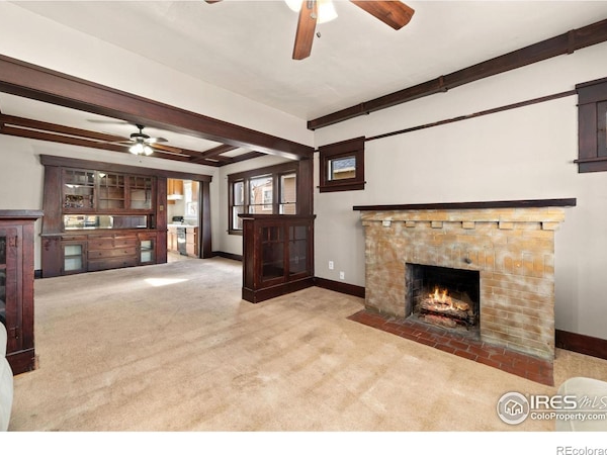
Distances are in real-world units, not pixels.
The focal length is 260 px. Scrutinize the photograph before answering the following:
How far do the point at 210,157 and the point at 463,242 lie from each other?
5677 mm

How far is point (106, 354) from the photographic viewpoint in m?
2.24

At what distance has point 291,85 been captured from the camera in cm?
321

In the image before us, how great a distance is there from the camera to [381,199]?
144 inches

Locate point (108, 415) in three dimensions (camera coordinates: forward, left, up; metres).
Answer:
(1.55, 1.18, -1.13)

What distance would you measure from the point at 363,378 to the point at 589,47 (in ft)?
11.1

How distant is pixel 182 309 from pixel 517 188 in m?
4.01

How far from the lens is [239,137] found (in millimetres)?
3406

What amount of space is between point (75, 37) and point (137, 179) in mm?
4544

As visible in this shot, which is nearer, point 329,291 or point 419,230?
point 419,230

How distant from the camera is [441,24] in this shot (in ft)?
7.34

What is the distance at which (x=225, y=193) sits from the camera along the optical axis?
7318 millimetres

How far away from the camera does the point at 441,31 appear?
232 centimetres

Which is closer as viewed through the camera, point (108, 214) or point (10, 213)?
point (10, 213)

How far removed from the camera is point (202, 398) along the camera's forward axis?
1715 millimetres

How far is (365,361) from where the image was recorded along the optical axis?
220 centimetres

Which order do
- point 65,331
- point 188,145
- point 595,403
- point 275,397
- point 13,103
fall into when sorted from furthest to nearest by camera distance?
point 188,145 > point 13,103 > point 65,331 > point 275,397 > point 595,403

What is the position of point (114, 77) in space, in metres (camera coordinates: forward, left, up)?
(2.41, 1.77, 1.41)

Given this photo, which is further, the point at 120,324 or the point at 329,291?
the point at 329,291

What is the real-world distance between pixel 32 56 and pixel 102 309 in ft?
8.97

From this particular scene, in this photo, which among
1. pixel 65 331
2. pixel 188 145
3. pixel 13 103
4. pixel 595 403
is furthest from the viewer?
pixel 188 145

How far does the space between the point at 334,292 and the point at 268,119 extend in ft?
9.21

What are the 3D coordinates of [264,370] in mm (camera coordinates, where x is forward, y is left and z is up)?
(2049, 309, -1126)
